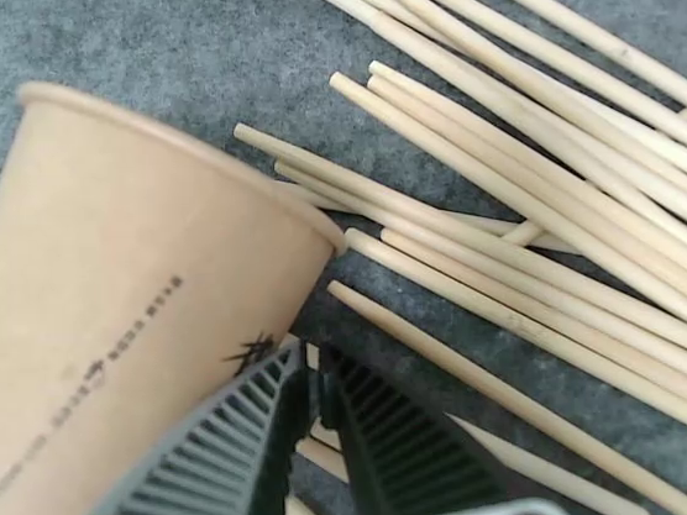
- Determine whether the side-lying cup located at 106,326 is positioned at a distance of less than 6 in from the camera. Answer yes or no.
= Yes
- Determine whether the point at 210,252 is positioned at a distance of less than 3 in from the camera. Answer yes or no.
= No
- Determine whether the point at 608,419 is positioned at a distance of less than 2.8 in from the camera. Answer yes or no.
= No
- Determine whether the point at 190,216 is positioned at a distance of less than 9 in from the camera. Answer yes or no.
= Yes
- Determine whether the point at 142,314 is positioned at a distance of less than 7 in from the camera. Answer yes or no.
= Yes
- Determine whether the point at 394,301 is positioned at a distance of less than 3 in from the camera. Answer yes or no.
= No
